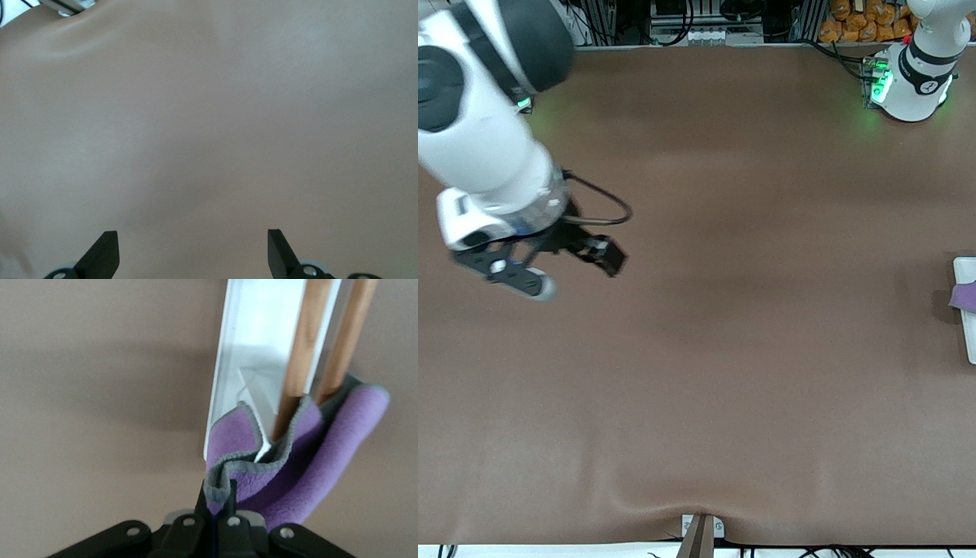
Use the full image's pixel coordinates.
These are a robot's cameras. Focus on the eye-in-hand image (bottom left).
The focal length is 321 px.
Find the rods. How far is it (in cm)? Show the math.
Pixel: (308, 351)
Edge pixels: (291, 352), (312, 357)
Apparent size = √((312 − 291)² + (357 − 352)²) = 22 px
True size ≈ 1.3 cm
Depth = focal length × true size / apparent size = 321 × 1.3 / 22 = 19.0 cm
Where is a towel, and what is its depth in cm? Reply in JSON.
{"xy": [318, 451], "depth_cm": 21.1}
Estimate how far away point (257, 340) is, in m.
0.324
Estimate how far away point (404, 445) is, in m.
0.421
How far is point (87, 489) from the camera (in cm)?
38.3
